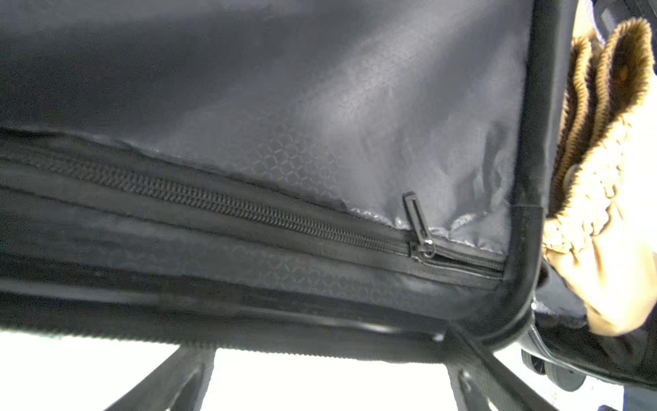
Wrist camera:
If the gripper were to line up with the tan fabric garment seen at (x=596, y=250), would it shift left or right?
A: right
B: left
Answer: A
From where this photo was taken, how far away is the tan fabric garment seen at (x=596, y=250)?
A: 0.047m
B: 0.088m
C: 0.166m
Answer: C
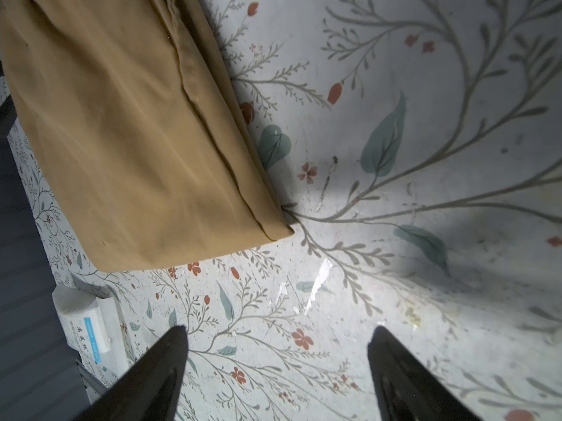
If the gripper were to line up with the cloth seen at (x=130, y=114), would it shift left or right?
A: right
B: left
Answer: B
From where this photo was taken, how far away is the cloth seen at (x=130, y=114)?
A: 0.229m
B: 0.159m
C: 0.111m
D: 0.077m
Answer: B
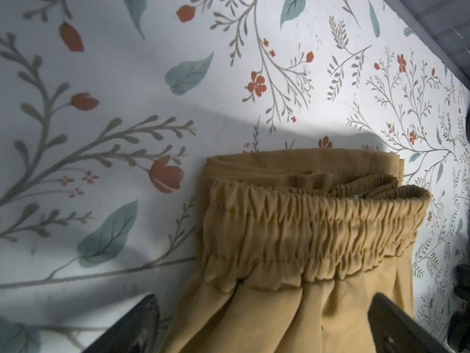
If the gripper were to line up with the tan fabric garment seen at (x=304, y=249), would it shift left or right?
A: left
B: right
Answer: B
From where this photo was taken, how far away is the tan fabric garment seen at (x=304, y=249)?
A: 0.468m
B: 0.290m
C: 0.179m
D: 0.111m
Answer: D
